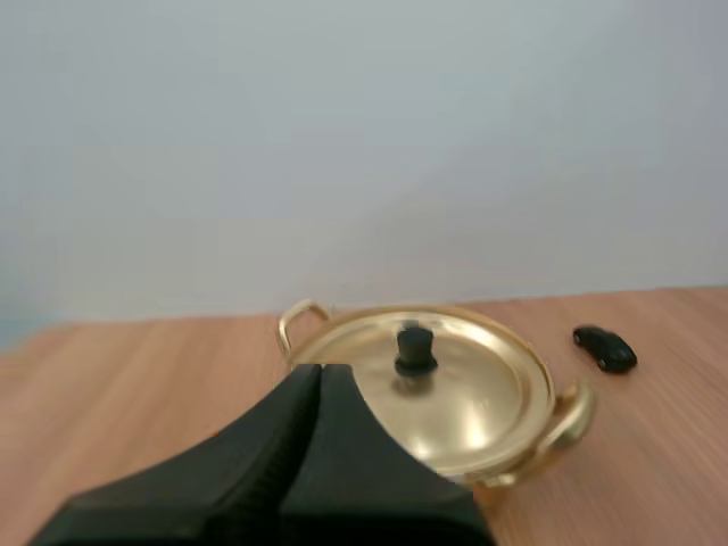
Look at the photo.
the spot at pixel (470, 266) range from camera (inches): 19.9
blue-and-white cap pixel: no blue-and-white cap in view
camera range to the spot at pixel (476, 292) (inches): 20.5
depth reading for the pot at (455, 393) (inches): 10.4
